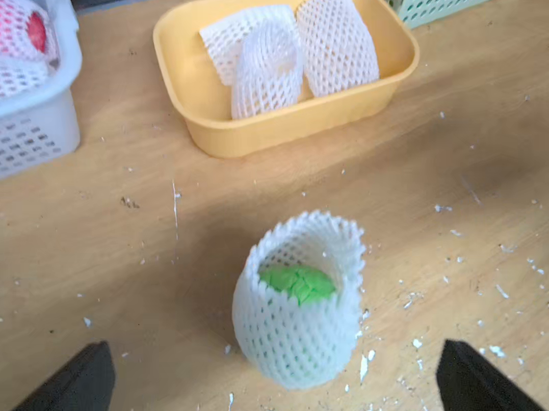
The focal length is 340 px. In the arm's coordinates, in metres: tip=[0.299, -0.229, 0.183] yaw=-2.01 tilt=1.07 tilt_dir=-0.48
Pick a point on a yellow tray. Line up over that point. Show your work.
Yellow tray: at (228, 138)
Spot straight below the gripper: (251, 395)
Error right in the picture ≈ -0.026 m
Error up in the picture ≈ 0.176 m
Picture right, in the arm's axes = (cos(yaw), sin(yaw)) = (cos(-2.01), sin(-2.01)) = (-0.425, -0.905)
Picture up, in the arm's axes = (-sin(yaw), cos(yaw)) = (0.905, -0.425)
Move = error right × picture right + error up × picture up = -0.026 × (-0.425, -0.905) + 0.176 × (0.905, -0.425) = (0.170, -0.051) m
Goal = tip + move = (0.299, -0.229) + (0.170, -0.051) = (0.469, -0.280) m
Length of the move = √(0.170² + (-0.051)²) = 0.177 m
Lined up already (within 0.02 m)? 0.177 ≥ 0.02, so no
